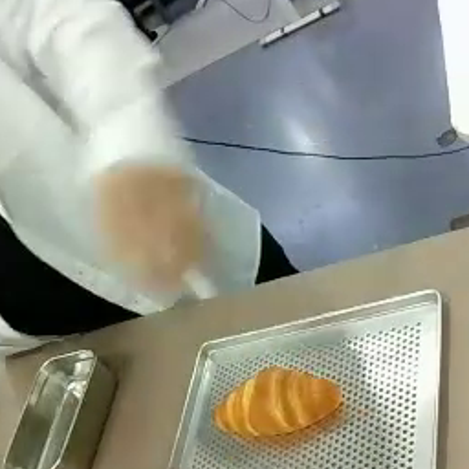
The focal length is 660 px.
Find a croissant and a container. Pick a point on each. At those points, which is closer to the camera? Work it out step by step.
Croissant: at (273, 402), depth ≈ 63.3 cm
Container: at (63, 387), depth ≈ 91.4 cm
Compare the depths: 63.3 < 91.4
Closer: croissant
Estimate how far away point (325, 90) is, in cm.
282.0
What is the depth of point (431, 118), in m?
2.290
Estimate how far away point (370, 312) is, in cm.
68.0
